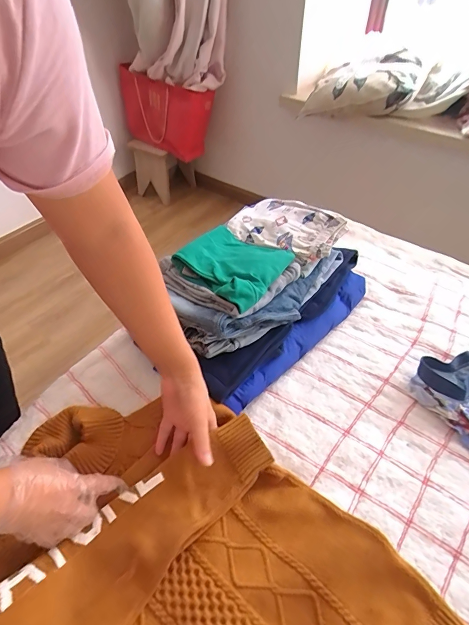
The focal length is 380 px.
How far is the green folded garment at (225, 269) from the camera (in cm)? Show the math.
Endpoints: (187, 243), (264, 294)
Real span ≈ 14.4 cm
Span in the image = sqrt((264 - 187)^2 + (294 - 243)^2) = 92 px
Distance from the camera = focal length * real span / span in the image = 380 * 14.4 / 92 = 59.5 cm
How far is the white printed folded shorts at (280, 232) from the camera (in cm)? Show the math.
Endpoints: (239, 211), (335, 243)
Real span ≈ 18.3 cm
Span in the image = sqrt((335 - 239)^2 + (243 - 211)^2) = 101 px
Distance from the camera = focal length * real span / span in the image = 380 * 18.3 / 101 = 68.9 cm
